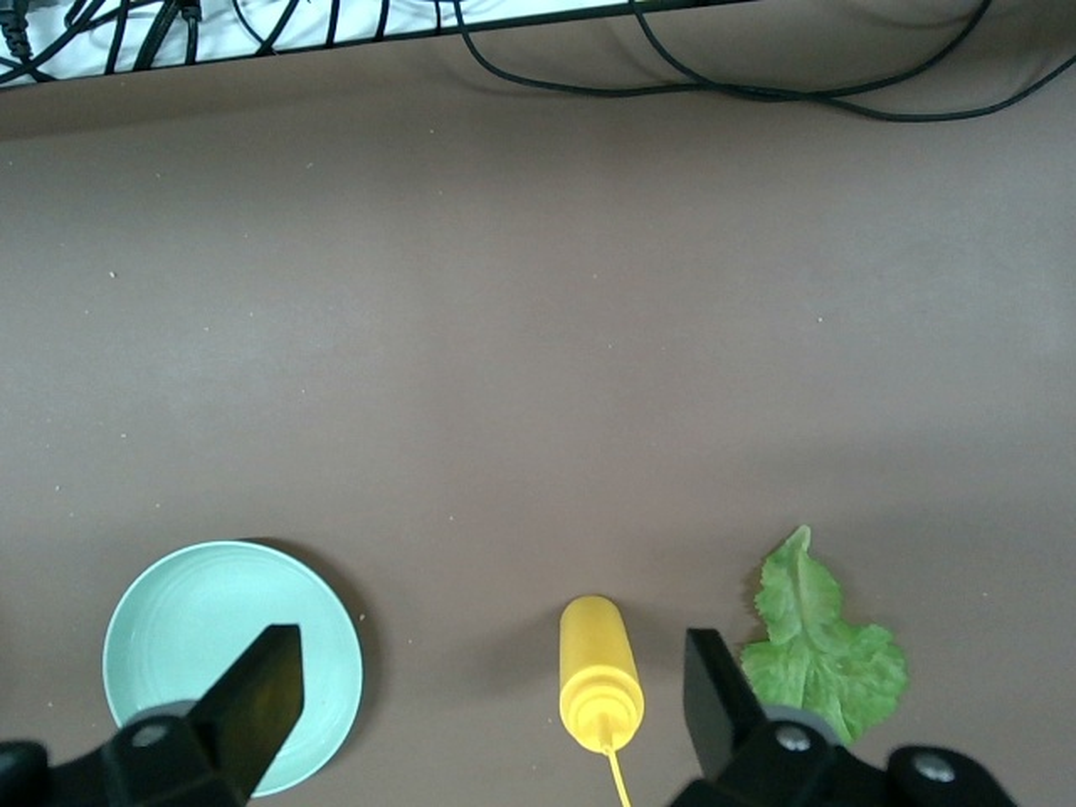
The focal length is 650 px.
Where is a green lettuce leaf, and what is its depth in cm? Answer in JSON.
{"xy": [843, 671], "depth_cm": 48.4}
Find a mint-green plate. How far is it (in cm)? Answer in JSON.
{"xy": [192, 612], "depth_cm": 50.6}
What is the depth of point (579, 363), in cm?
49.4
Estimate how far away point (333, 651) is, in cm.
50.1
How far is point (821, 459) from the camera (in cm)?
49.1
